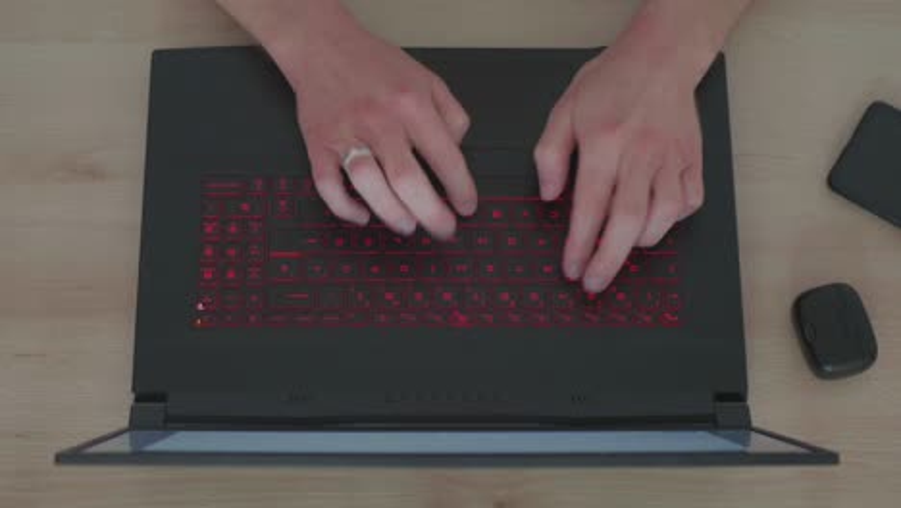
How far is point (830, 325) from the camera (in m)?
0.691
